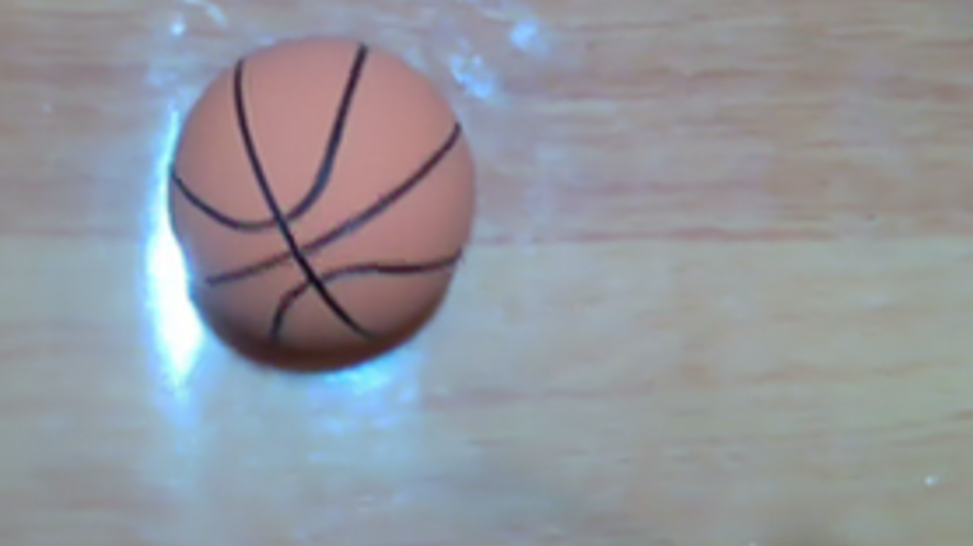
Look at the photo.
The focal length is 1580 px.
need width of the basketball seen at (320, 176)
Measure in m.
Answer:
0.057 m
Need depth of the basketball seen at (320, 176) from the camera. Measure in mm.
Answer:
284 mm
